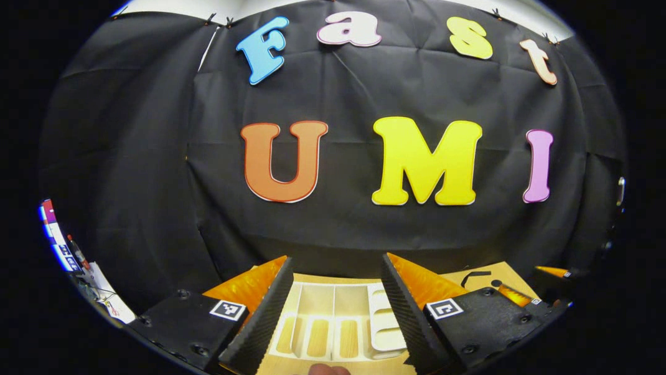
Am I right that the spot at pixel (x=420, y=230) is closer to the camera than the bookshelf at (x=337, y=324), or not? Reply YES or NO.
NO.

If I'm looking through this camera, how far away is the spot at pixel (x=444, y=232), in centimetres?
Around 56.7cm.

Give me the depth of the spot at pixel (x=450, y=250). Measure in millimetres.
Around 574mm.

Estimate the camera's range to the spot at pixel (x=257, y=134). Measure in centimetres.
Around 62.5cm.

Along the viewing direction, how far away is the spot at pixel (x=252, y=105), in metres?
Around 0.622m.

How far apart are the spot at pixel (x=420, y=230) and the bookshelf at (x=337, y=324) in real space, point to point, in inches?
Around 16.4in.

